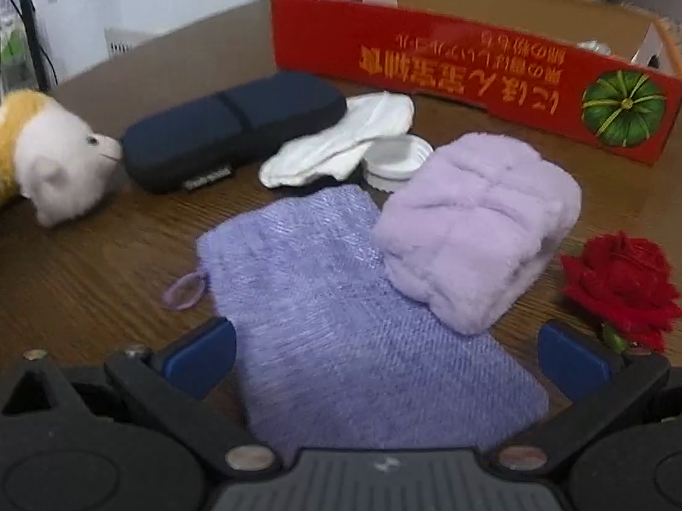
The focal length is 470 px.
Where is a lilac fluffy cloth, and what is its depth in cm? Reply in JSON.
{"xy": [482, 217], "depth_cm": 15.8}
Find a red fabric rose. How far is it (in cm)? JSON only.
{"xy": [618, 279], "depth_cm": 17.0}
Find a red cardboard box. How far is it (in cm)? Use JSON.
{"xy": [399, 26], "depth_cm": 32.1}
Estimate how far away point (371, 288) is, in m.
0.186
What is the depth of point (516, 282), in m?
0.171
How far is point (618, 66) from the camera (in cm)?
26.9
